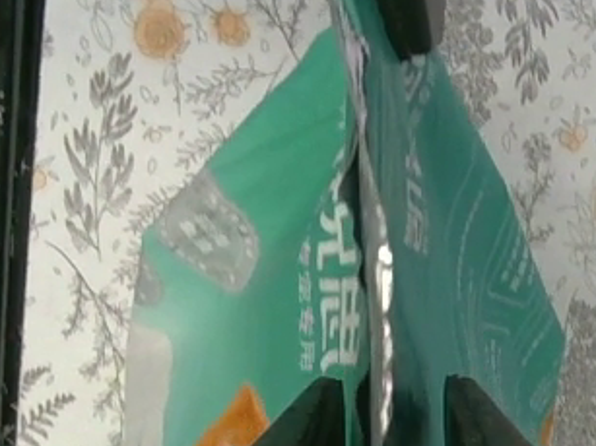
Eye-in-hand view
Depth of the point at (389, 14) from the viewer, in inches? The camera is 5.7 inches from the point at (389, 14).
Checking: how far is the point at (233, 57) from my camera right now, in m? That's 0.483 meters.
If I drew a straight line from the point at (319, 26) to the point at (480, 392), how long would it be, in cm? That's roughly 38.6 centimeters.
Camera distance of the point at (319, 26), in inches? The point at (319, 26) sits about 19.1 inches away.
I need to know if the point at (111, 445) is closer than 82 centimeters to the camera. yes
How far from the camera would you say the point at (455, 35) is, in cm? Estimated at 48.8 centimeters.
